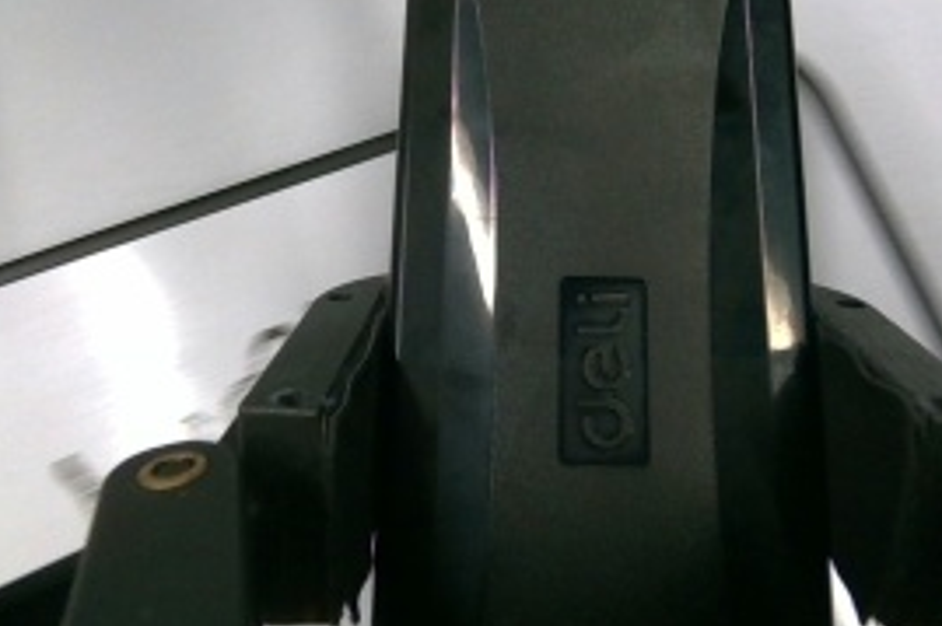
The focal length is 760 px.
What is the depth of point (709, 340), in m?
0.078
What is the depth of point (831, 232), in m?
0.123
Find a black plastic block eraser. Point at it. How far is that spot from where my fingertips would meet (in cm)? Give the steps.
Where the fingertips would meet: at (566, 320), depth ≈ 11.2 cm
Black plastic block eraser: at (590, 292), depth ≈ 7.9 cm
Ahead = object depth − fingertip depth = 7.9 − 11.2 = -3.3 cm
Right of the fingertips ≈ 0.0 cm
Down from the fingertips ≈ -0.5 cm
Total distance = √(ahead² + right² + down²) = √((-3.3)² + 0.0² + (-0.5)²) = 3.3 cm
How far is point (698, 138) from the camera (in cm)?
8.2
